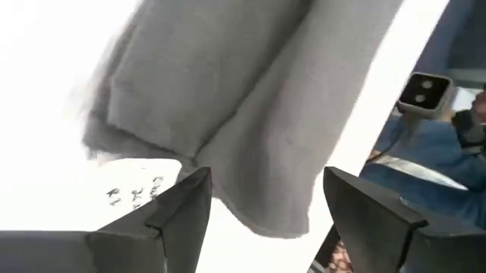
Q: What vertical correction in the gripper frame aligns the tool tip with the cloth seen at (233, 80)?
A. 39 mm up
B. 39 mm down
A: A.
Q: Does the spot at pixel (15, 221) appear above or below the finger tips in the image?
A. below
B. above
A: A.
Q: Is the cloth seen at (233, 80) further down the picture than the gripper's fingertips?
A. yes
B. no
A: B.
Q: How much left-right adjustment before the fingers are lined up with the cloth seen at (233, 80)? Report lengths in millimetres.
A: 17 mm left.
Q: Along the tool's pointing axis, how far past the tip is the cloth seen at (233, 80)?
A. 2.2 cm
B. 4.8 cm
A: B.
